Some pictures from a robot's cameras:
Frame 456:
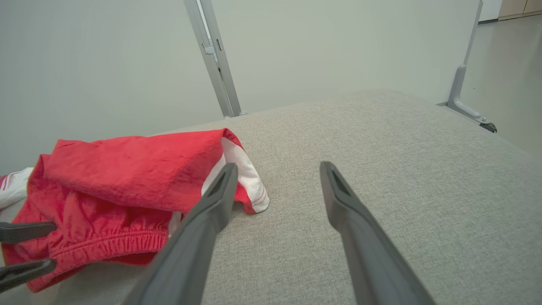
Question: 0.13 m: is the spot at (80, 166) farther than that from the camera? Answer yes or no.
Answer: Yes.

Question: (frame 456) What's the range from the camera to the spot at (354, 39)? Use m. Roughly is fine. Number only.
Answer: 0.70

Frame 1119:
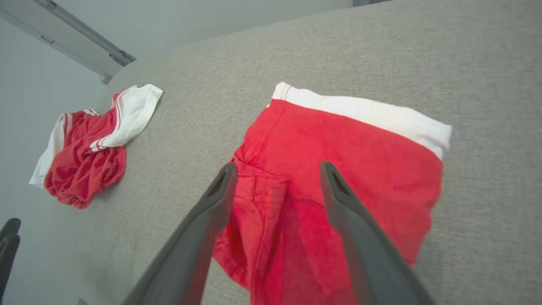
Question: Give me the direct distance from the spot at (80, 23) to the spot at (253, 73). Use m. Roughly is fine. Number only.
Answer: 0.86

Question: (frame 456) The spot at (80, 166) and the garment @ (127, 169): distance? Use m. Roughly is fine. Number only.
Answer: 0.05

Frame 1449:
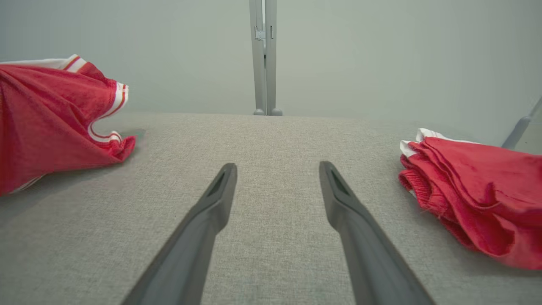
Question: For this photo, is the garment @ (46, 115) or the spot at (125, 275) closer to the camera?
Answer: spot at (125, 275)

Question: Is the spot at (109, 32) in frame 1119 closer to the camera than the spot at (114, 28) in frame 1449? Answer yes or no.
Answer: No.

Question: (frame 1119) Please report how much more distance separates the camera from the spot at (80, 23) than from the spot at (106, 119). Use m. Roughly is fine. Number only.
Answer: 0.34

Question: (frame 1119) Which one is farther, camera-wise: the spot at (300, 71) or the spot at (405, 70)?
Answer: spot at (300, 71)

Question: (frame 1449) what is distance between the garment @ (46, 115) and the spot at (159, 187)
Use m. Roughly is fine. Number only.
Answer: 0.13

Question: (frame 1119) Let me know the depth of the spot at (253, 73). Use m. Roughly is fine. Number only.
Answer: 0.27

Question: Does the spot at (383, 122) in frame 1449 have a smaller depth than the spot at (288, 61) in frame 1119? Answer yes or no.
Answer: No.

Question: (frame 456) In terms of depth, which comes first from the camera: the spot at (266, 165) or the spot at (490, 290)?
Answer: spot at (490, 290)

